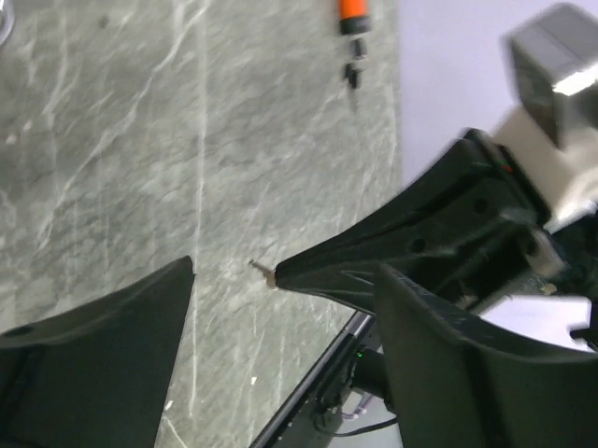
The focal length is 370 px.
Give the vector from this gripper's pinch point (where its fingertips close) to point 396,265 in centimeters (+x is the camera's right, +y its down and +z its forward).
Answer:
(5.5, 0.2, 3.1)

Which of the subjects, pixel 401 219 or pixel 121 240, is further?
pixel 121 240

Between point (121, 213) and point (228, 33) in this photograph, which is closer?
point (121, 213)

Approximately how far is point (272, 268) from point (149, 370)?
0.279 meters

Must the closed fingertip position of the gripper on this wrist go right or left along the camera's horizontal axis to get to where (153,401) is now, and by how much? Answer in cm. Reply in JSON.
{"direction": "left", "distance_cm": 3.8}

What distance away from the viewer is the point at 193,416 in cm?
32.6

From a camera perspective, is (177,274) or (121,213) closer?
(177,274)

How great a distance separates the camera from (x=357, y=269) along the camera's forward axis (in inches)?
7.47

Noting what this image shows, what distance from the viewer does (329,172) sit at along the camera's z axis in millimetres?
449

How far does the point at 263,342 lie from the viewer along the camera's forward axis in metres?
0.391

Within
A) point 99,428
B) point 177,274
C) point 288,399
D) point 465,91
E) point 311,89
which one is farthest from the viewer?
point 465,91

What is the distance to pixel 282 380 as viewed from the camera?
17.11 inches

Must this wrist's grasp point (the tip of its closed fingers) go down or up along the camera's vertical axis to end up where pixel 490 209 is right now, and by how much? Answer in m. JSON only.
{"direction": "up", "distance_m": 0.025}

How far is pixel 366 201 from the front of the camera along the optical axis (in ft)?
1.788

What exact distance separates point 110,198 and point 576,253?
27.4 cm

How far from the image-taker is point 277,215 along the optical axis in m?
0.379

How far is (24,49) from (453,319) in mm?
237

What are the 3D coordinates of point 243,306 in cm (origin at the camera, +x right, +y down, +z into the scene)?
(-5.3, 7.8, 35.7)

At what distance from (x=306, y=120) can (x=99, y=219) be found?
23.8cm

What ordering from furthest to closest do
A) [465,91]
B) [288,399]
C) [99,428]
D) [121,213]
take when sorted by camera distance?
[465,91] > [288,399] > [121,213] > [99,428]

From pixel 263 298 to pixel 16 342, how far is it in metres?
0.320

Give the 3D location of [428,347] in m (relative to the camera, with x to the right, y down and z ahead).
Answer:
(0.031, 0.029, 0.087)

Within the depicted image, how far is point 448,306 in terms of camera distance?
0.319ft

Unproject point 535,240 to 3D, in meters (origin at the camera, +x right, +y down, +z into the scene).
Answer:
(0.098, 0.006, 0.148)

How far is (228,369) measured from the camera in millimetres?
353

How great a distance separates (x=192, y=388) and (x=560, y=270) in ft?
0.958

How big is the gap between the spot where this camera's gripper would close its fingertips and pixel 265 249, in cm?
22.5
